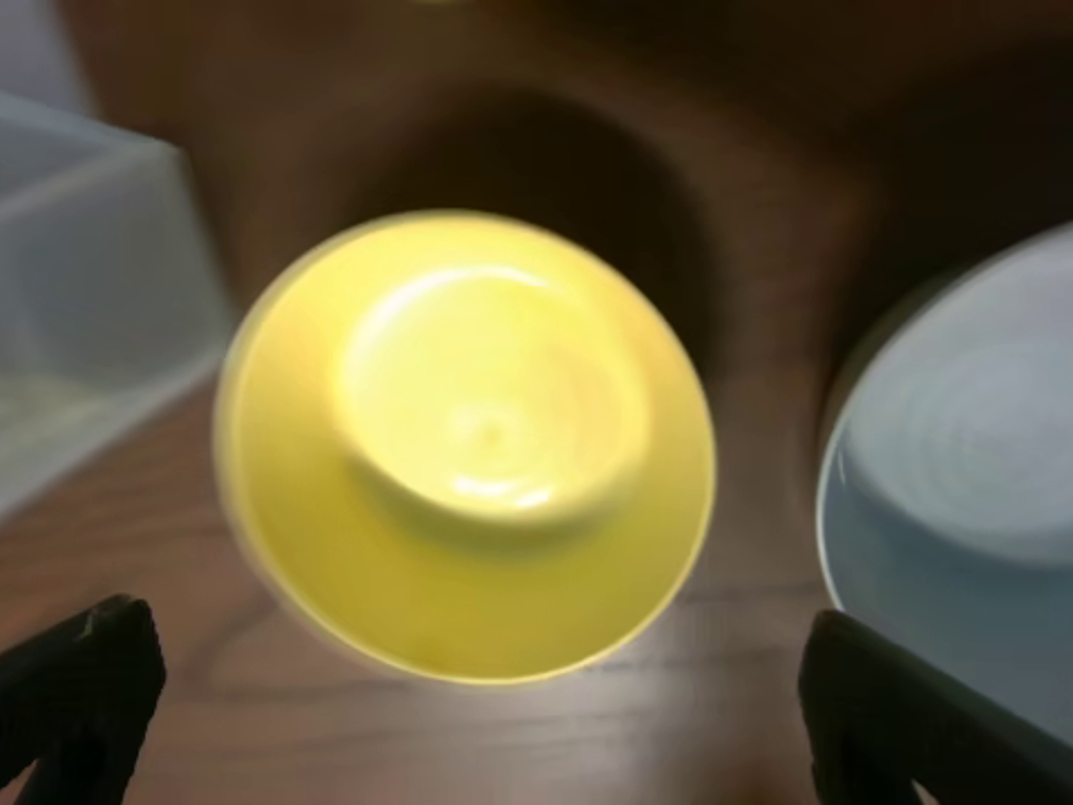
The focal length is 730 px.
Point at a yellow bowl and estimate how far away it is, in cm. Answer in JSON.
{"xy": [463, 450], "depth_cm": 21.8}
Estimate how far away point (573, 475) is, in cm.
21.3
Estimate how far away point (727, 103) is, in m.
0.18
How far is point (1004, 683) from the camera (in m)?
0.18
